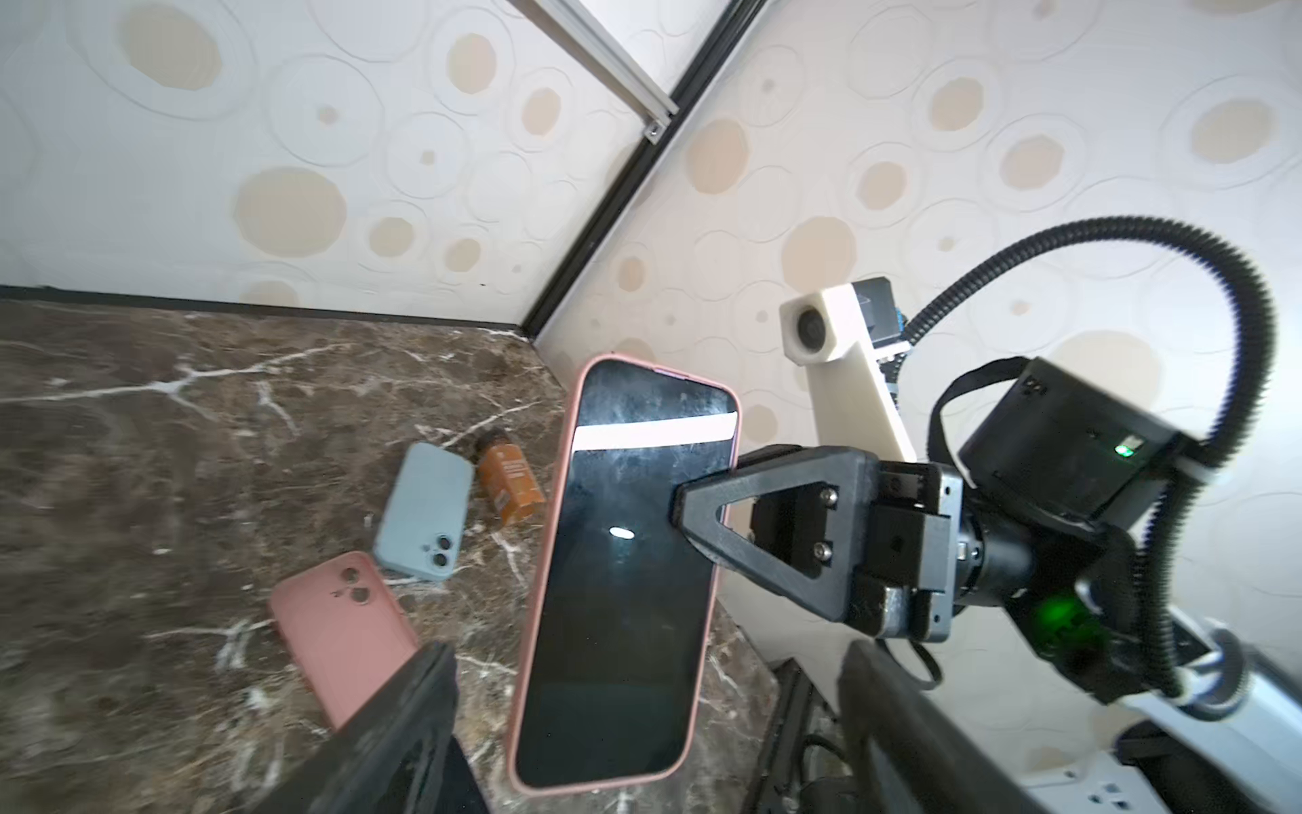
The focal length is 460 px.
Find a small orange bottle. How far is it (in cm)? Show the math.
Position in the image: (508, 481)
Edges: (484, 433), (526, 517)
Apparent size = √((526 - 484)² + (517 - 433)²) = 94 px
Actual size ≈ 10.8 cm
Depth = focal length × actual size / apparent size = 460 × 10.8 / 94 = 52.9 cm
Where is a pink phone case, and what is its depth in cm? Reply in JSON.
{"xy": [350, 640], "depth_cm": 35.8}
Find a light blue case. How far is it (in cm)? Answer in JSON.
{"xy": [418, 540], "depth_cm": 44.0}
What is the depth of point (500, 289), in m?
0.800
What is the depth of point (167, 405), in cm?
38.5
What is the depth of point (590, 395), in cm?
16.2
